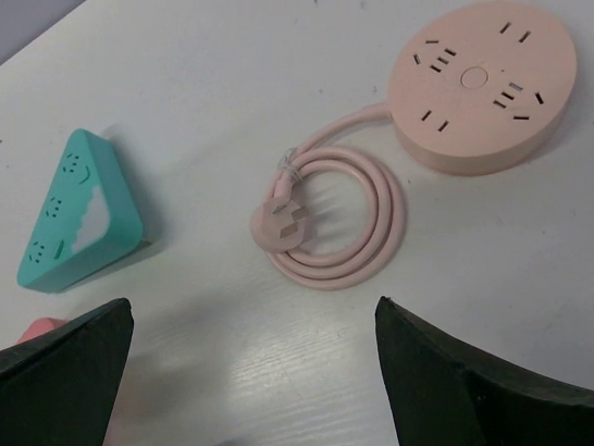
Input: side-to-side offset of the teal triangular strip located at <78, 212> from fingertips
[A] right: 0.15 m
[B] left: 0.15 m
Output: B
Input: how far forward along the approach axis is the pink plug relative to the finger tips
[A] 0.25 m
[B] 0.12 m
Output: B
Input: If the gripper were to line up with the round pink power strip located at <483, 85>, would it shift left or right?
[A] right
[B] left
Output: A
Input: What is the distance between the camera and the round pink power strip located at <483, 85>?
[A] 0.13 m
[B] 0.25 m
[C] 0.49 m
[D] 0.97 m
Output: B
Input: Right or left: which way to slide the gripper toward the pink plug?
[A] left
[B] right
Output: B
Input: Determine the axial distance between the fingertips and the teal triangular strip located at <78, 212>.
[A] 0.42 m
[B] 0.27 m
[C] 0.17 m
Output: C
